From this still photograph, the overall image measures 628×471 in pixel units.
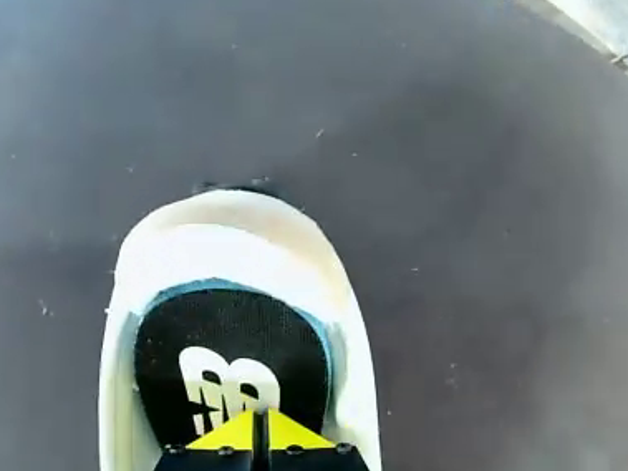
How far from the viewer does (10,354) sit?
145 mm

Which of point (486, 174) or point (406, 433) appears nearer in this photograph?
point (406, 433)

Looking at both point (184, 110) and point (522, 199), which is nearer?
point (184, 110)

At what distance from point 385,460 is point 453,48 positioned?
291mm

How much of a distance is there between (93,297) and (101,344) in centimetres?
2.6

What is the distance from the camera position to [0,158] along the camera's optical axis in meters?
0.167

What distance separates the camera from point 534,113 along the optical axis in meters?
0.237

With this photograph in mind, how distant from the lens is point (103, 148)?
7.08 inches

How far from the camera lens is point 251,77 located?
202 millimetres

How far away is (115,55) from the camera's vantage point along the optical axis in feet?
0.636

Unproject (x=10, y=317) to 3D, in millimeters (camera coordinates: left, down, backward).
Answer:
(183, 45, -150)

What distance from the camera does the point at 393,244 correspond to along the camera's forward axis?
19.3 centimetres

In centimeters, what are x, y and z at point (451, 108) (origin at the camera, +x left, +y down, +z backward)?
(-9.7, -8.9, -22.1)

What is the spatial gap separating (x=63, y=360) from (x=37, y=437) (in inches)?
2.37

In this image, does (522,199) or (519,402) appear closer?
(519,402)

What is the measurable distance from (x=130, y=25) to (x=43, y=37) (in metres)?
0.084

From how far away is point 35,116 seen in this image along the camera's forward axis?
0.580 feet
